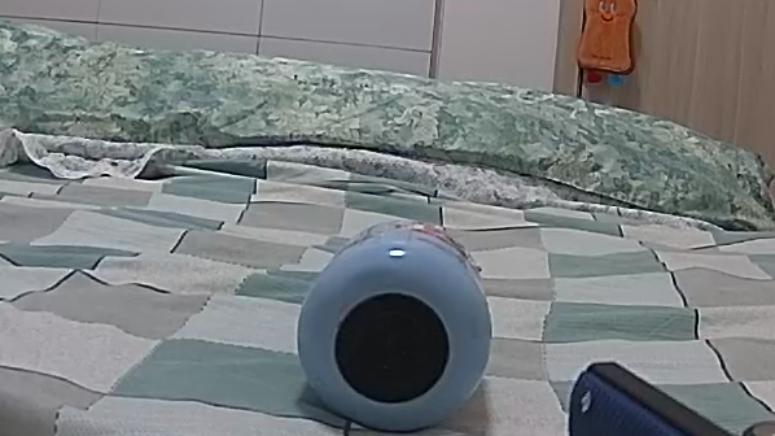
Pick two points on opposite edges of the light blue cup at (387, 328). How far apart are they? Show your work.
Physical size ≈ 7.8 cm
Endpoints: (298, 328), (490, 328)
Size in the image = 490 − 298 = 192 px
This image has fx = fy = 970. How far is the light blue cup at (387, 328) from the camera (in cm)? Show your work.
Depth = focal length × physical size ÷ size in the image = 970 × 7.8 ÷ 192 = 39.4 cm
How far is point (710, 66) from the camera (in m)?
2.215
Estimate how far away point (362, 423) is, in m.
0.381
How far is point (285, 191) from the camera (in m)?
1.040
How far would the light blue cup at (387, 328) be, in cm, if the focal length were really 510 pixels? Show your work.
Depth = focal length × physical size ÷ size in the image = 510 × 7.8 ÷ 192 = 20.7 cm
